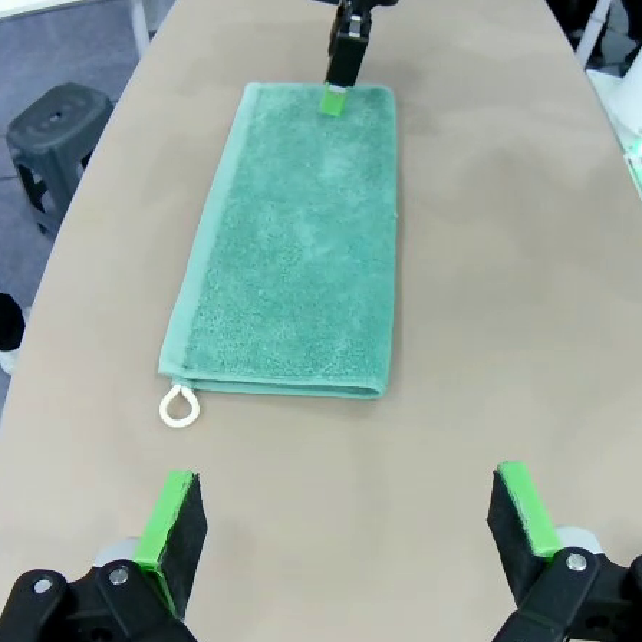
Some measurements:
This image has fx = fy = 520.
how wide the sea-green towel @ (299, 240) is (m)? Number only. 0.173
